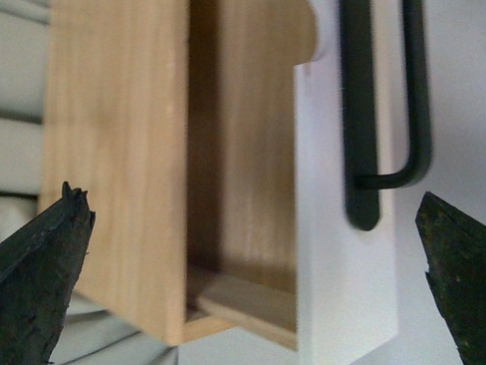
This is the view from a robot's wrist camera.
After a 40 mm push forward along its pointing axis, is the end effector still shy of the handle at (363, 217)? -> Yes
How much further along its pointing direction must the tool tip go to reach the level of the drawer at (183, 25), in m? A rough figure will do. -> It's 0.18 m.
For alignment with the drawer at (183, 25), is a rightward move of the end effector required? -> No
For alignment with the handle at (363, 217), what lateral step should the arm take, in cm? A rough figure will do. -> Roughly 6 cm to the right for the handle at (363, 217).
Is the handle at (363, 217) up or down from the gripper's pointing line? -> To aim directly at the handle at (363, 217), the end effector must shift, in its own frame, down.
